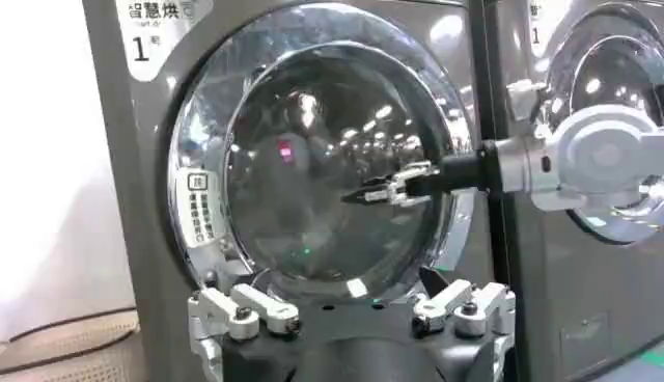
camera to the door at pixel x=311, y=156 distance pls
Answer in inches. The estimated depth of the door at pixel x=311, y=156 from the camera is 24.1 in.
Depth to the spot at x=422, y=153, please. Answer in inches. Measured from the camera, the spot at x=422, y=153 is 24.9 in away.
Report the depth value at the spot at x=503, y=147. Answer in inches. Relative to the camera, the spot at x=503, y=147 sits at a depth of 15.5 in.
So how far is the door at pixel x=311, y=156 from the spot at x=182, y=220 (inches)? Between the door at pixel x=311, y=156 and the spot at x=182, y=220, the distance is 9.8 in.
